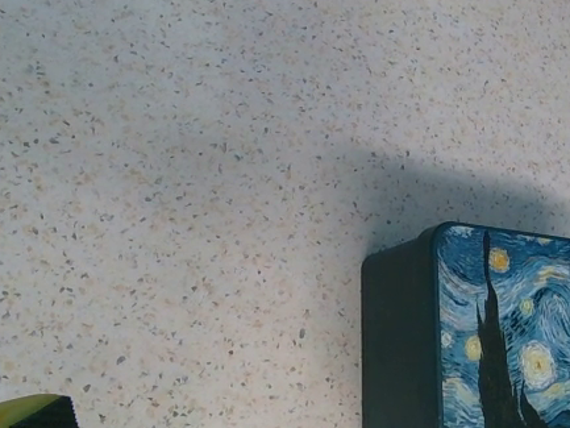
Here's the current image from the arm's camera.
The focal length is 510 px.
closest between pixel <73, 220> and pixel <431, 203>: pixel <73, 220>
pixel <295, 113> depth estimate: 318 millimeters
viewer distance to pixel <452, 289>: 234 millimeters
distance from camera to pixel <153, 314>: 259 millimeters
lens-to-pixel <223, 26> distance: 316 millimeters
